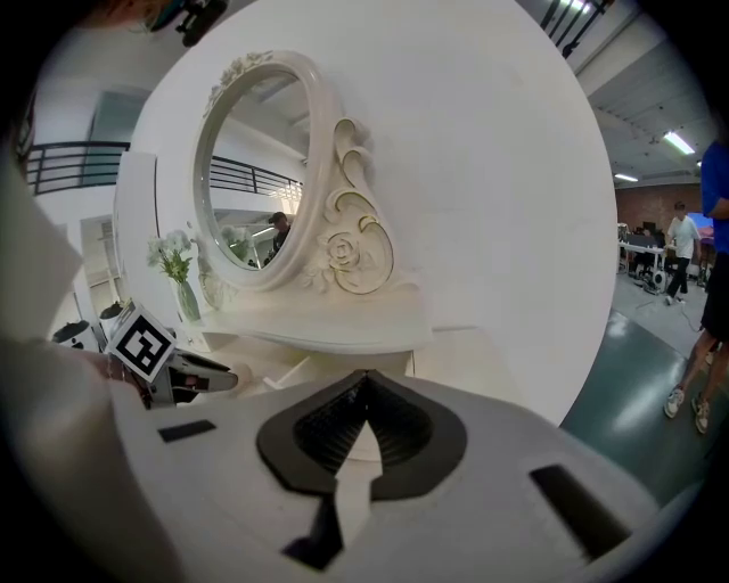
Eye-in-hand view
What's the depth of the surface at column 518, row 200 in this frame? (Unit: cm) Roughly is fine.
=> 23 centimetres.
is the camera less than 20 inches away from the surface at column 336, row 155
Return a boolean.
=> True
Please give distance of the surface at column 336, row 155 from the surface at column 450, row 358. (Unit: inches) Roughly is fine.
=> 16 inches.
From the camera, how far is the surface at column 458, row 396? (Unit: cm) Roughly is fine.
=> 7 centimetres.
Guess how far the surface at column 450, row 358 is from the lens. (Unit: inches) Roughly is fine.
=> 11 inches.
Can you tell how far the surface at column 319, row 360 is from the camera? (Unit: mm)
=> 227 millimetres.
